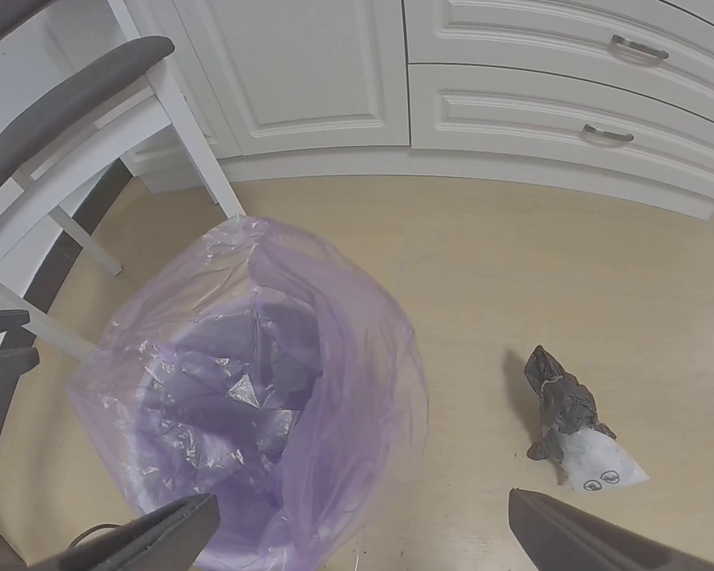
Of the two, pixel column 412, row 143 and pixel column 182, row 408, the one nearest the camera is pixel column 182, row 408.
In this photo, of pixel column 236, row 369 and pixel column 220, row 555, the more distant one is pixel column 236, row 369.
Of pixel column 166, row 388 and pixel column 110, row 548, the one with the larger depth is pixel column 166, row 388.
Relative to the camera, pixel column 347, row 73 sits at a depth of fifty-five centimetres.
